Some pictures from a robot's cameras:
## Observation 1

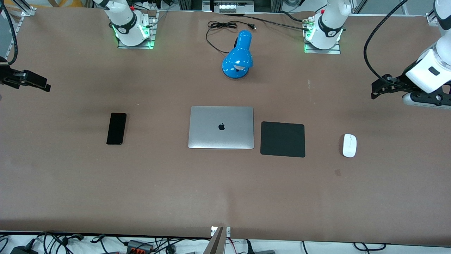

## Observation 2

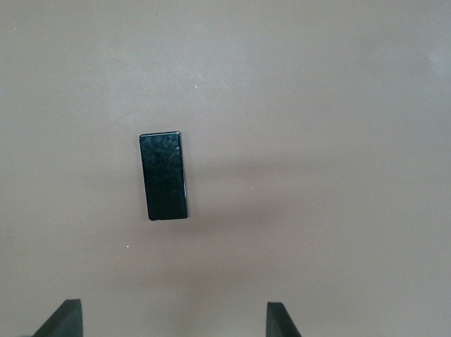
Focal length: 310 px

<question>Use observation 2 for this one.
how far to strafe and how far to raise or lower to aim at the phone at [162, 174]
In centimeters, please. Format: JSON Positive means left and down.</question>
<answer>{"left_cm": 4.9, "down_cm": -4.9}</answer>
